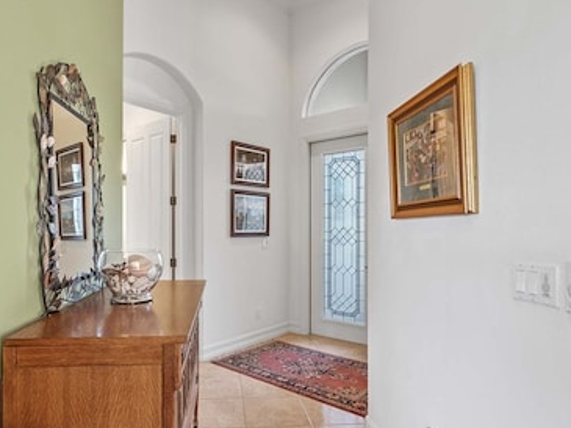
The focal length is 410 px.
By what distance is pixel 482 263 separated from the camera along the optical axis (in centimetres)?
136

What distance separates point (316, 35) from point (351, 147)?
1.23 meters

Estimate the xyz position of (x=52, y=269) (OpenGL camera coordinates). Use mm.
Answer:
(-825, -197, -1346)

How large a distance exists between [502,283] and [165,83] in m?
3.03

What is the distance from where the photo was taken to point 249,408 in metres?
2.60

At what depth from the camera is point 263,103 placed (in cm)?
426

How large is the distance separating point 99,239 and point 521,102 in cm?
172

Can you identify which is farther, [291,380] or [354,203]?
[354,203]

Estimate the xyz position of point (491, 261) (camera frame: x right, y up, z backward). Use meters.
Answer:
(0.62, -0.15, -1.31)

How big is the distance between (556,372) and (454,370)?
469mm

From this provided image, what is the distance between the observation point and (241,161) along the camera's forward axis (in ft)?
12.9

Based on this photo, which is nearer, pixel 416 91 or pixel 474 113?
pixel 474 113

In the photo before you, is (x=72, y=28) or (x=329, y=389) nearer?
(x=72, y=28)

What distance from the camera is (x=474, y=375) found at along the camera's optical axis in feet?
4.44

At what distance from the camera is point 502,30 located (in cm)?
129

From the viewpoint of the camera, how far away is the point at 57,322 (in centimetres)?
126

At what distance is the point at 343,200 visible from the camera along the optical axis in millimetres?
4331

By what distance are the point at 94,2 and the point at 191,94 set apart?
1703mm

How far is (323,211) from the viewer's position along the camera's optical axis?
14.6 feet

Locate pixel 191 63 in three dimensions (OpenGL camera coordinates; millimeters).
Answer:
(-806, 1249, -3459)

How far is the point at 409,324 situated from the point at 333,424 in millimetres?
1021

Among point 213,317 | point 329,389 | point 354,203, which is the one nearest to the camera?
point 329,389

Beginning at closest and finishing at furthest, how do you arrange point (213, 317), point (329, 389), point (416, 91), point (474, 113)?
1. point (474, 113)
2. point (416, 91)
3. point (329, 389)
4. point (213, 317)
